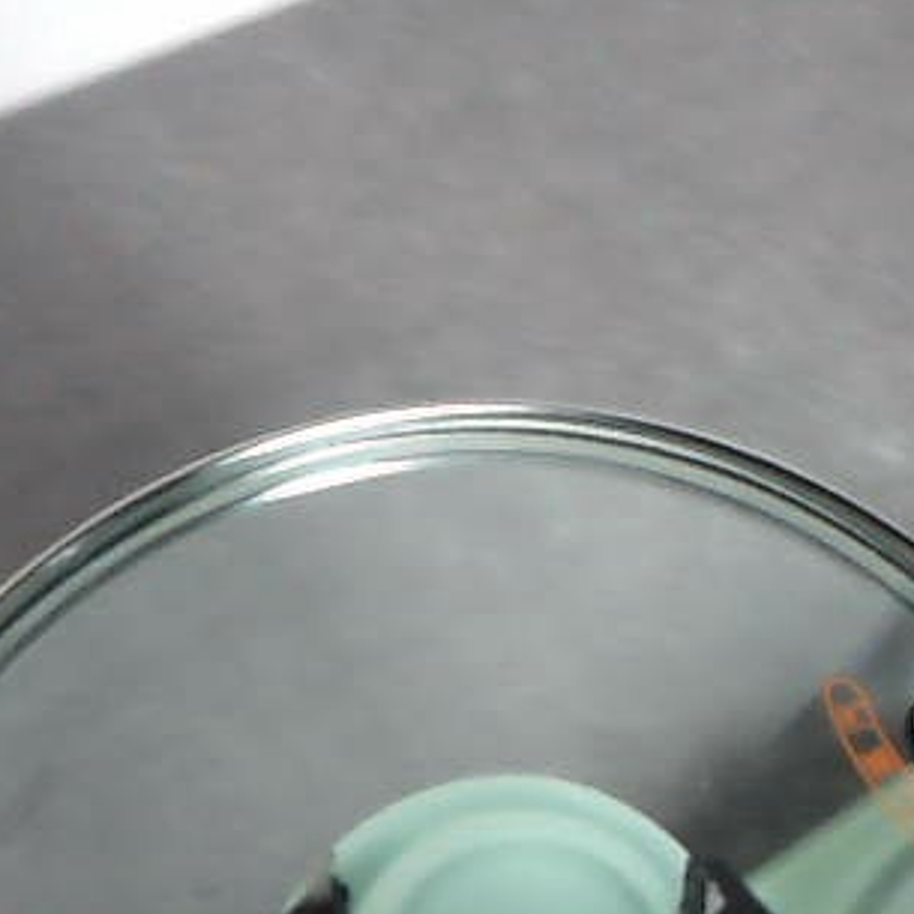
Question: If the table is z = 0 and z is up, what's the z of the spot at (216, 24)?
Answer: The spot at (216, 24) is 0.0 centimetres above the table.

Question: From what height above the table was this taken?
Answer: The lens's height over the table is 38.2 centimetres.

